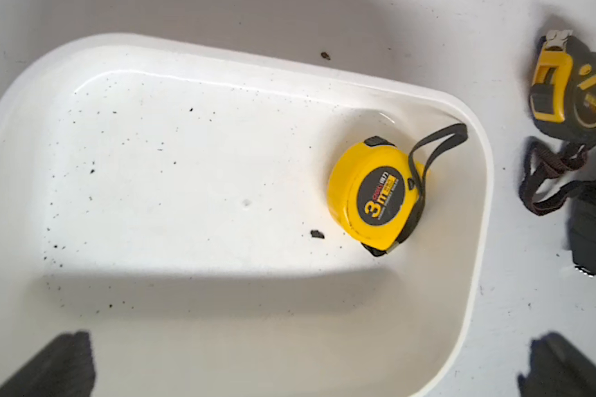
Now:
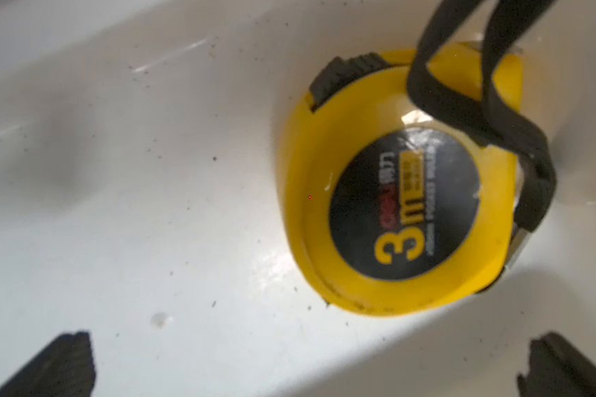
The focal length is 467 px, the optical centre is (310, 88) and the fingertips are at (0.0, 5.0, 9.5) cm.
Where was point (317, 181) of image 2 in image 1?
[360, 171]
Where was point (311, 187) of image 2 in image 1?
[357, 172]
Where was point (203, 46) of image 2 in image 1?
[333, 105]
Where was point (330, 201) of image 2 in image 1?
[362, 180]
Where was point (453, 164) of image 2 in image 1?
[399, 190]
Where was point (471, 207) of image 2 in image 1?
[397, 209]
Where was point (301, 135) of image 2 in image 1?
[358, 154]
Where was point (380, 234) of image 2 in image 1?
[369, 201]
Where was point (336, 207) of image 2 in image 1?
[363, 183]
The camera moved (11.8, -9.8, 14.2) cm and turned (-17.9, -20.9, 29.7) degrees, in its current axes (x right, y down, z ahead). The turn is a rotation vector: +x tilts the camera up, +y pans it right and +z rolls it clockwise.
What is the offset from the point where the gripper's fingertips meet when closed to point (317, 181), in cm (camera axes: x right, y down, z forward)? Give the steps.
In image 1: (360, 171)
Lens distortion: small
With the camera's turn undone = (360, 171) rotated by (17.9, 20.9, -29.7) degrees = (543, -59)
Disparity in y = -59 - 181 = -240 px
Pixels from centre = -59 - 88 = -147 px
Depth = (focal length × move down - pixels from centre × move ahead) / disparity = (467 × (-9.8) - (-147) × 14.2) / (-240) = (-4576.6 - (-2087.4)) / (-240) = -2489.2 / (-240) = 10.4 cm
Right of the camera ≈ 0.2 cm
Down from the camera ≈ 1.9 cm
From the fingertips = (right, down, depth) - fingertips = (0.2, 1.9, 10.4) - (0.0, 5.0, 9.5) = (0.2, -3.1, 0.9) cm
Between the fingers? no
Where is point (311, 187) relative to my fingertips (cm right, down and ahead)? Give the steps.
In image 1: (357, 172)
Lens distortion: small
With the camera's turn undone = (357, 172) rotated by (17.9, 20.9, -29.7) degrees = (540, -56)
Disparity in y = -56 - 187 = -243 px
Pixels from centre = -56 - 88 = -144 px
Depth = (focal length × move down - pixels from centre × move ahead) / disparity = (467 × (-9.8) - (-144) × 14.2) / (-243) = (-4576.6 - (-2044.8)) / (-243) = -2531.8 / (-243) = 10.4 cm
Right of the camera = (x - centre x) × depth / focal length = (311 - 310) × 10.4 / 467 = 0.0 cm
Down from the camera = (y - centre y) × depth / focal length = (187 - 88) × 10.4 / 467 = 2.2 cm
From the fingertips = (right, down, depth) - fingertips = (0.0, 2.2, 10.4) - (0.0, 5.0, 9.5) = (0.0, -2.8, 0.9) cm
Between the fingers? no
